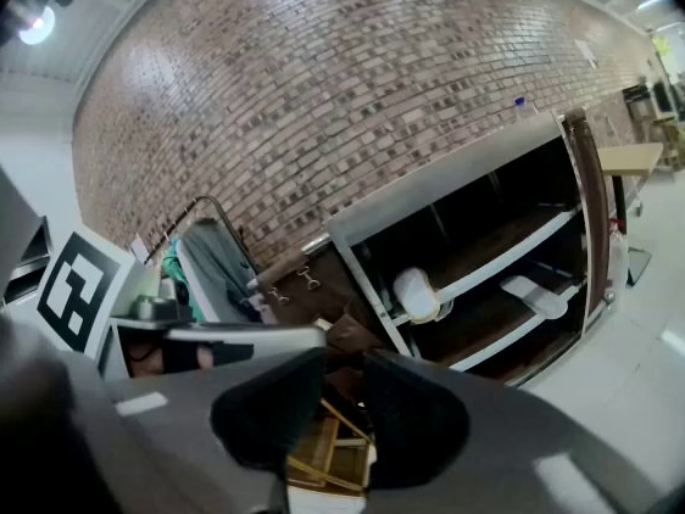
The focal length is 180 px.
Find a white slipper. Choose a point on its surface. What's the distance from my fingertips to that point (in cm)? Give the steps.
Where the fingertips would meet: pixel (336, 344), depth ≈ 10.7 cm
White slipper: pixel (418, 294), depth ≈ 49.8 cm
Ahead = object depth − fingertip depth = 49.8 − 10.7 = 39.1 cm
Right of the fingertips ≈ 20.6 cm
Down from the fingertips ≈ 5.0 cm
Total distance = √(ahead² + right² + down²) = √(39.1² + 20.6² + 5.0²) = 44.5 cm
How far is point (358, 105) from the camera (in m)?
0.791
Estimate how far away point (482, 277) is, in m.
0.469
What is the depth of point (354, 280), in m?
0.471
